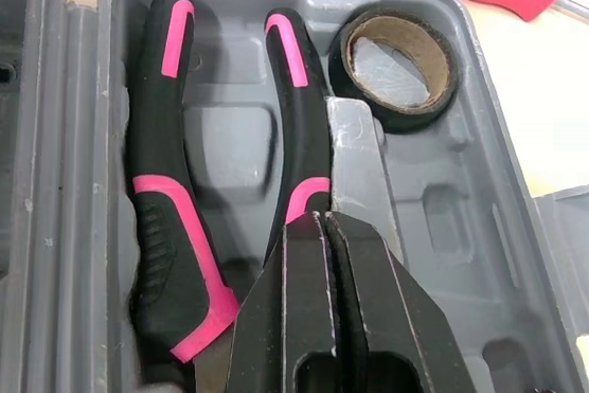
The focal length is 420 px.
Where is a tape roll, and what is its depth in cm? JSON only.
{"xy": [386, 27], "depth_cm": 13.1}
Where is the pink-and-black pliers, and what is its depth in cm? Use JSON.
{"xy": [183, 305], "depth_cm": 8.5}
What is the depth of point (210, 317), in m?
0.085
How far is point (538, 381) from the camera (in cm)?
10.7
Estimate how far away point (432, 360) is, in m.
0.056
